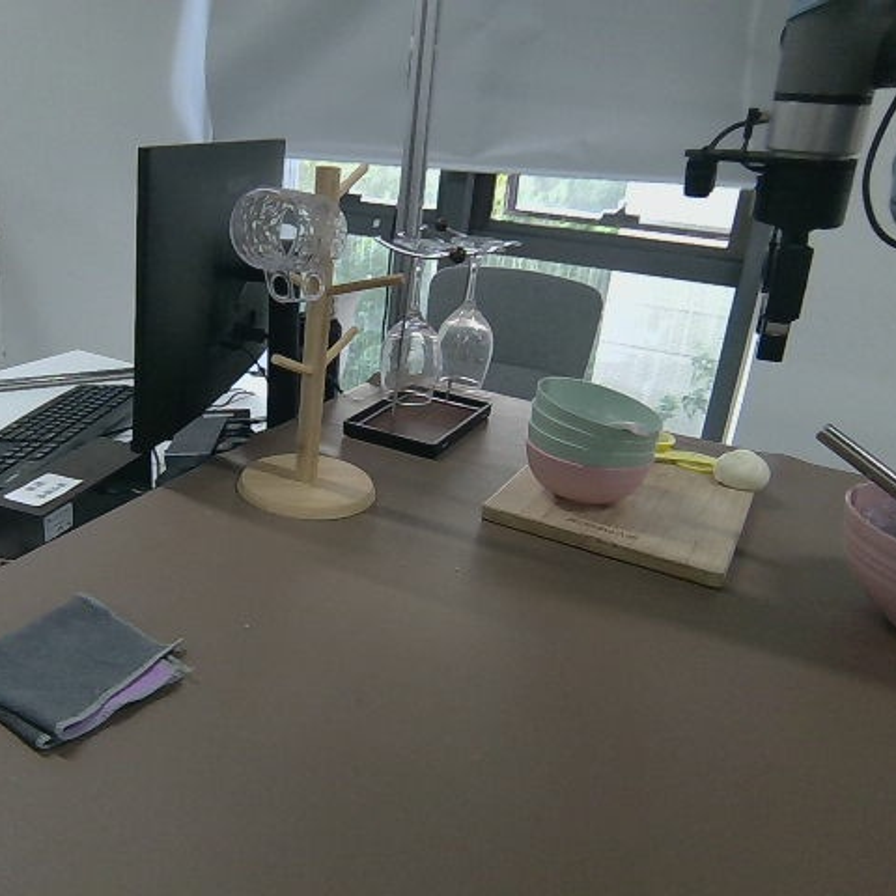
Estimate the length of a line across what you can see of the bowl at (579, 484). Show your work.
Actual size ≈ 11.0 cm
Edge pixels: (530, 468), (639, 485)
Size in pixels = sqrt((639 - 530)^2 + (485 - 468)^2) = 110 px
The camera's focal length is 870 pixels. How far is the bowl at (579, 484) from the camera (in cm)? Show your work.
Distance from the camera = focal length * actual size / size in pixels = 870 * 11.0 / 110 = 87.0 cm
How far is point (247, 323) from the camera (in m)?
1.192
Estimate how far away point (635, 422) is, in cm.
94.3
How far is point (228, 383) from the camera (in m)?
1.160
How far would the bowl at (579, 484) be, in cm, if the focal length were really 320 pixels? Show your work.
Distance from the camera = focal length * actual size / size in pixels = 320 * 11.0 / 110 = 32.0 cm
